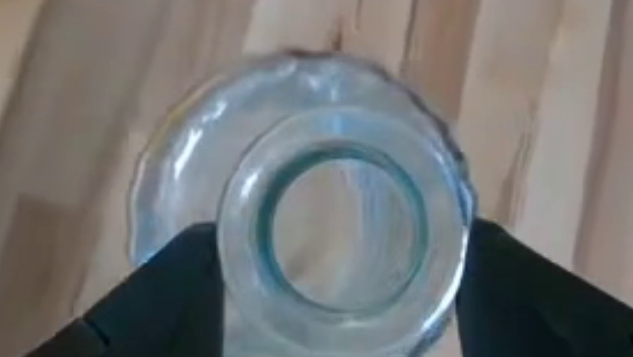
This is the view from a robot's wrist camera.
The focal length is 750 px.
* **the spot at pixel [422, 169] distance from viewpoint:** 0.11 metres
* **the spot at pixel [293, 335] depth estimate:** 0.11 metres
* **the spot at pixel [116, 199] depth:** 0.38 metres
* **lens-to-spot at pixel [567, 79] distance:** 0.46 metres
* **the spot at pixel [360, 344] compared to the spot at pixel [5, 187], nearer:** The spot at pixel [360, 344]
